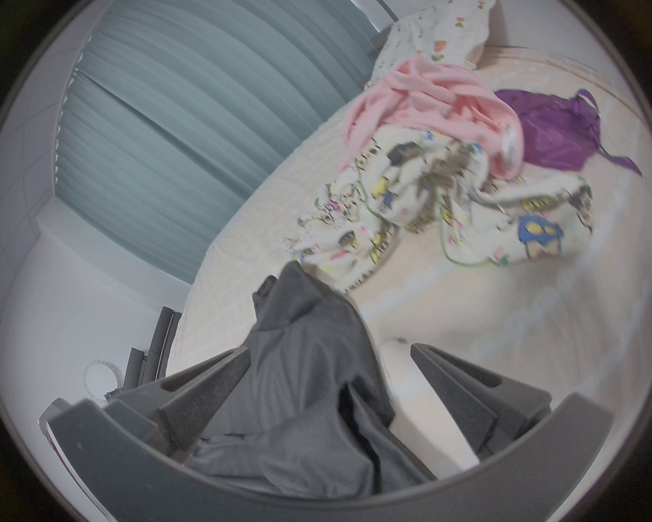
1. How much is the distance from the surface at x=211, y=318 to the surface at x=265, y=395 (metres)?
0.414
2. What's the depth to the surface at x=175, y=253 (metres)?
1.724
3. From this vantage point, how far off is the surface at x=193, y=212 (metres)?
1.416
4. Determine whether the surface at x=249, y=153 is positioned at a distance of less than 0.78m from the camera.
no
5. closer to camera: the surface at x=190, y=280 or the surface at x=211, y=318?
surface at x=211, y=318
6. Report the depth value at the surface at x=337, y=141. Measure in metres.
0.490
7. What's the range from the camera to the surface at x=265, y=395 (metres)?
0.189
